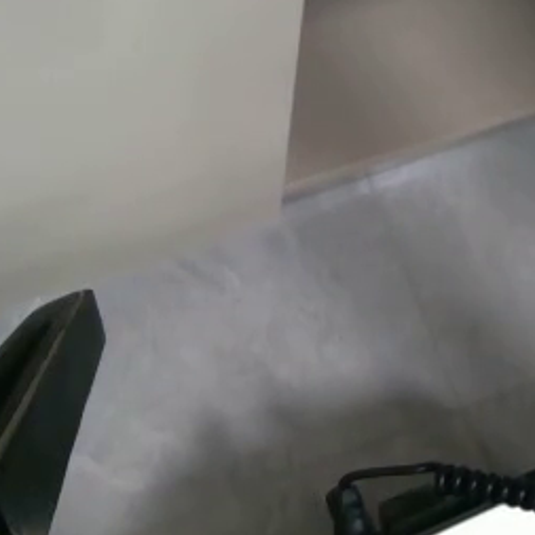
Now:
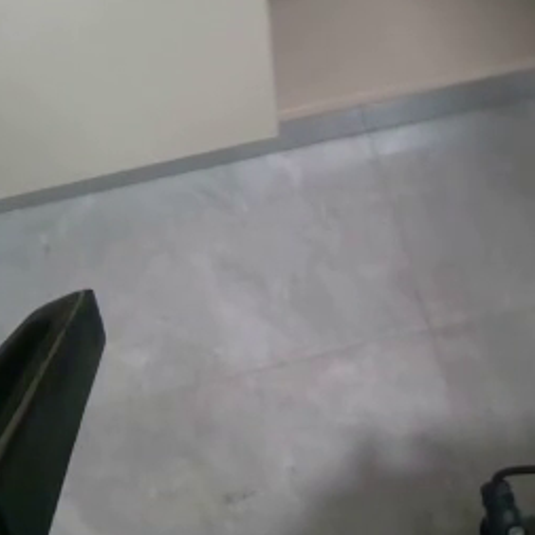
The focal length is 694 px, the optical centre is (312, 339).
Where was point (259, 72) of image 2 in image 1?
[267, 169]
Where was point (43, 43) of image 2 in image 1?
[2, 200]
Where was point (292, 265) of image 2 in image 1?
[300, 348]
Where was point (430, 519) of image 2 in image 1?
out of view
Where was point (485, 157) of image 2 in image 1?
[500, 195]
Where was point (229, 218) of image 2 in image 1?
[219, 298]
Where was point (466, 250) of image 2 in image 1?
[490, 309]
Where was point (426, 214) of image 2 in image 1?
[442, 271]
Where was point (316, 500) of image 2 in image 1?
out of view
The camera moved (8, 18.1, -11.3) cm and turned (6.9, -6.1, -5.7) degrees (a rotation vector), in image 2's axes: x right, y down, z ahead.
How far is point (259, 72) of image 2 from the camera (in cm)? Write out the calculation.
Same point in image 1: (267, 169)
Lens distortion: small
Without the rotation = (267, 169) rotated by (-6.9, 6.1, 5.7) degrees = (354, 256)
Disparity in y = 256 - 72 = 184 px
Pixels from centre = 256 - 339 = -83 px
Depth = (focal length * move down - pixels from centre * move ahead) / disparity = (694 * 18.1 - (-83) * (-11.3)) / 184 = (12561.4 - 937.9) / 184 = 11623.5 / 184 = 63.2 cm
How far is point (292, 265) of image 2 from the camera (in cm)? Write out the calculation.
Same point in image 1: (300, 348)
Lens distortion: small
Without the rotation = (300, 348) rotated by (-6.9, 6.1, 5.7) degrees = (369, 435)
Disparity in y = 435 - 265 = 170 px
Pixels from centre = 435 - 339 = 96 px
Depth = (focal length * move down - pixels from centre * move ahead) / disparity = (694 * 18.1 - 96 * (-11.3)) / 170 = (12561.4 - (-1084.8)) / 170 = 13646.2 / 170 = 80.3 cm
